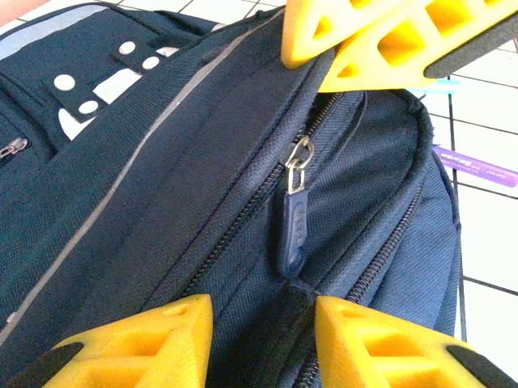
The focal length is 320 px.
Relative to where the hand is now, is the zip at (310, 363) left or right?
right
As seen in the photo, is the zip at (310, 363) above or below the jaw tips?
below
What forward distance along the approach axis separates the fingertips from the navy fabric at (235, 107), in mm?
38 millimeters
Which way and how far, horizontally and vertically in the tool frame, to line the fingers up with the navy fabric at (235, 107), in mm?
left 9 millimeters / up 52 millimeters
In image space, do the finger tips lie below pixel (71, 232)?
yes
